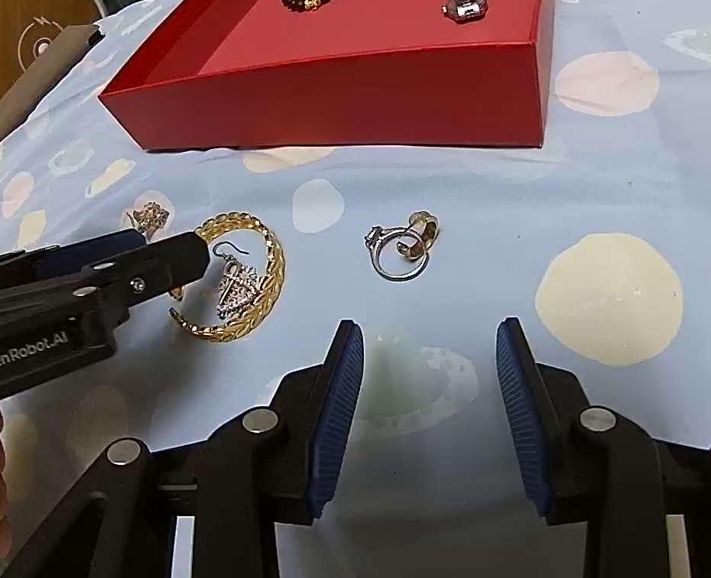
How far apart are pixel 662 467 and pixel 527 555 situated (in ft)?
0.210

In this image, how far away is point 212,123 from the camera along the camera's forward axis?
220 millimetres

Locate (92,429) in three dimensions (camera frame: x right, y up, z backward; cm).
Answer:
(-12.3, -6.9, -18.8)

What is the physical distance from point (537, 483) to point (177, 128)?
9.43 inches

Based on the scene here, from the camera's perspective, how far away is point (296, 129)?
0.672 feet

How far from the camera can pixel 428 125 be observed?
175 millimetres

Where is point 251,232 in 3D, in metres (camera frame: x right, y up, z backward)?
(-0.046, 0.023, -0.202)

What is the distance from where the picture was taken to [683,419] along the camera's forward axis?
0.352 feet

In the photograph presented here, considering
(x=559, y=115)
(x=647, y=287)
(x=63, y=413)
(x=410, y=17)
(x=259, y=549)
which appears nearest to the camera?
(x=259, y=549)

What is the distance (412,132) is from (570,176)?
6.6 centimetres

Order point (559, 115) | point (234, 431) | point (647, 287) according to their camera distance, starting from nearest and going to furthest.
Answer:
point (234, 431) → point (647, 287) → point (559, 115)

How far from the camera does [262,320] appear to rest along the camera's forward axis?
0.179 metres

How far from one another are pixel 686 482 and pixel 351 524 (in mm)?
99

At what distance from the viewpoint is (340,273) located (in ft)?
0.577

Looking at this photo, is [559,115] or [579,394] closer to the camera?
[579,394]

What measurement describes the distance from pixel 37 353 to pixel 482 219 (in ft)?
0.494

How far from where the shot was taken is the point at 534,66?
132 millimetres

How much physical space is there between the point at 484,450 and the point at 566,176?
0.102 meters

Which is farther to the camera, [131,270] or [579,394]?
[131,270]

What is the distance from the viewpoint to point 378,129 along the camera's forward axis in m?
0.188

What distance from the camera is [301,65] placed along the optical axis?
16.5cm

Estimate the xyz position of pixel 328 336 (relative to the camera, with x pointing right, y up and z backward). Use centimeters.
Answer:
(-1.0, -1.7, -16.6)

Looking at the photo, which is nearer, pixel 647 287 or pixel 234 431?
pixel 234 431
